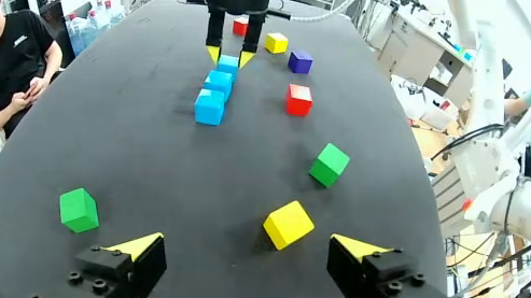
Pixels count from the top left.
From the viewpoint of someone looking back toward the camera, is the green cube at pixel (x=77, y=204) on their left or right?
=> right
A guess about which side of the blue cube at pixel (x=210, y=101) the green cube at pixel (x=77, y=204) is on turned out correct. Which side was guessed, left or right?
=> left
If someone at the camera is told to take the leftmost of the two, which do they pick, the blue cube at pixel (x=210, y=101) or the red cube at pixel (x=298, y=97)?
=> the blue cube
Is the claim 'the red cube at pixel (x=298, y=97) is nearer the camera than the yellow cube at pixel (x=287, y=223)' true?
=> no
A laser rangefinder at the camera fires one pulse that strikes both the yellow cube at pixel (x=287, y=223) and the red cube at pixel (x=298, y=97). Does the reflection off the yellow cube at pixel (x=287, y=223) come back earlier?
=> yes
